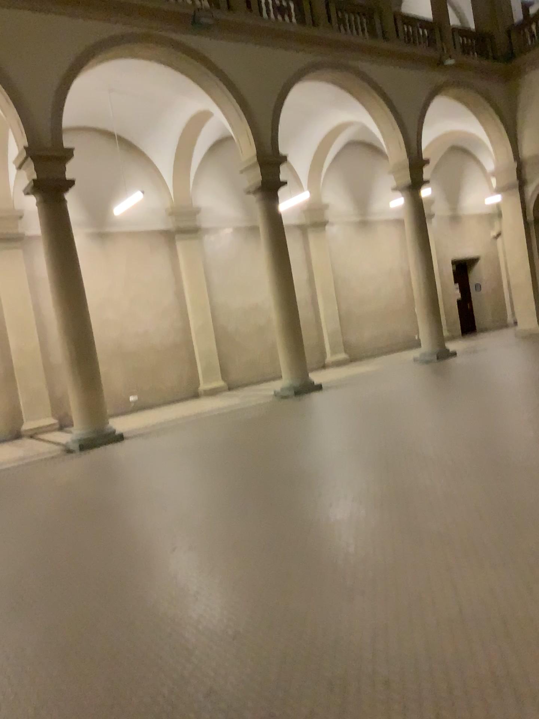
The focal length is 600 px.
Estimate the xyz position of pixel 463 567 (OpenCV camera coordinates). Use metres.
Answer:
(1.06, 1.17, 3.25)

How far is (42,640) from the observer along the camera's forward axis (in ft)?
10.3

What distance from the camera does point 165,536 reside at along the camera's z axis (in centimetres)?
454

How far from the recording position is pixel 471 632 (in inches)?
102

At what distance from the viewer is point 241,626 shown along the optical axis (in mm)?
2965

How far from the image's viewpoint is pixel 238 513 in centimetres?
478

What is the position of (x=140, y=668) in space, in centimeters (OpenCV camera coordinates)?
(-58, 144, 271)

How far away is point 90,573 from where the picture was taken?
4004 millimetres

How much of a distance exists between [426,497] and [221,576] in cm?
171

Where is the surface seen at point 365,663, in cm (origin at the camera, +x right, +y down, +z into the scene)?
(40, 130, 249)

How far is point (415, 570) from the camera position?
130 inches

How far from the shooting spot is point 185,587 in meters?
3.54

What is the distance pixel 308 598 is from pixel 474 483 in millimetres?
1985

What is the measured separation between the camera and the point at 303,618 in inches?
116
